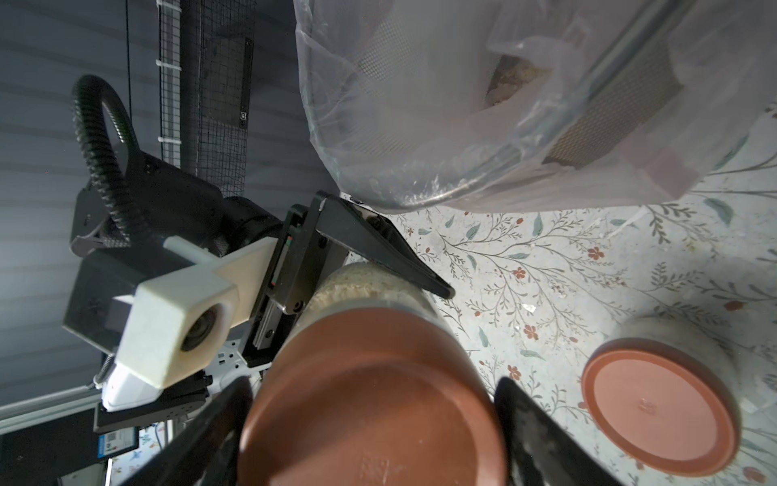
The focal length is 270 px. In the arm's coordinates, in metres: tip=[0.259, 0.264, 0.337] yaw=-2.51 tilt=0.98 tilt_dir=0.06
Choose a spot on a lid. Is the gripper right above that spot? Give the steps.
Lid: pixel (662, 407)
Going straight down, the gripper lands at: (378, 393)
Gap right in the image: about 0.047 m
Gap up in the image: about -0.059 m
Image right, in the arm's axes = (cos(yaw), sin(yaw)) = (cos(-2.51), sin(-2.51)) = (-0.807, -0.590)
Image up, in the arm's axes = (-sin(yaw), cos(yaw)) = (0.590, -0.807)
Move = gap right * image right + gap up * image up = 0.047 * (-0.807, -0.590) + (-0.059) * (0.590, -0.807) = (-0.073, 0.020) m
Target = tip + move = (0.259, 0.264) + (-0.073, 0.020) = (0.186, 0.284) m
Length of the move = sqrt((-0.073)^2 + 0.020^2) = 0.076 m
Lined up (within 0.02 m)? 0.076 >= 0.02, so no
